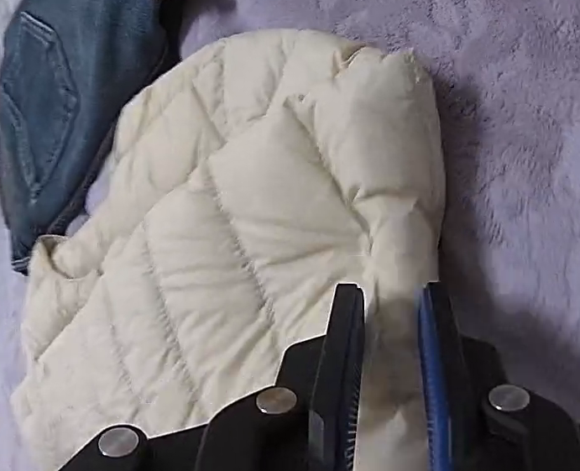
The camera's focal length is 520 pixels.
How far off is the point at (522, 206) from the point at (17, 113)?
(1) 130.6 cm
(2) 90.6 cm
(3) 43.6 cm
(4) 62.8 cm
(3)
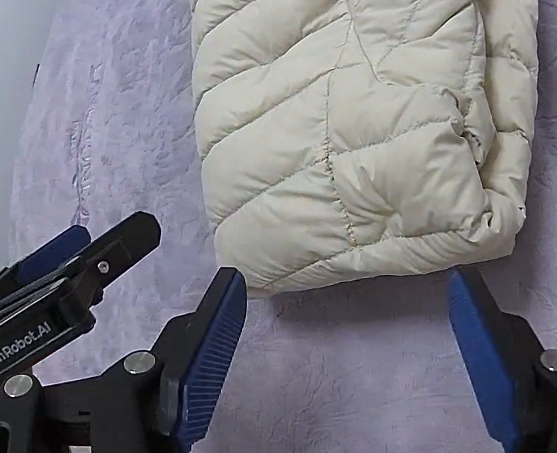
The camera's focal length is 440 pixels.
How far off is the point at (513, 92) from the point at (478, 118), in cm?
2.4 cm.
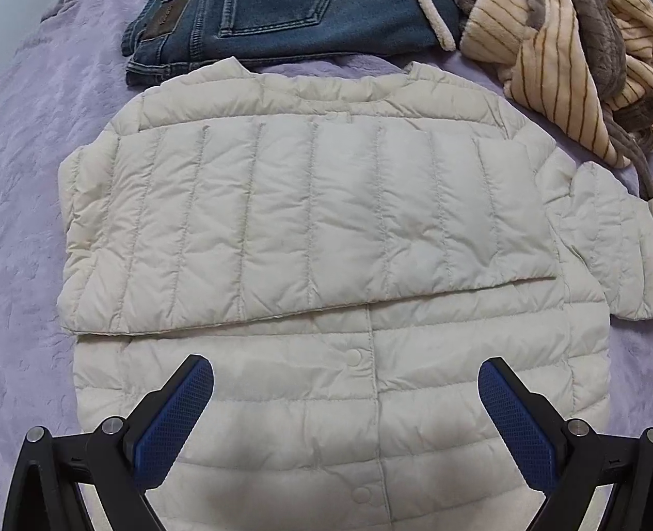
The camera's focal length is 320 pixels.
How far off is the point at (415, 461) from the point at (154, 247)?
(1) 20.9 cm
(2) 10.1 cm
(1)
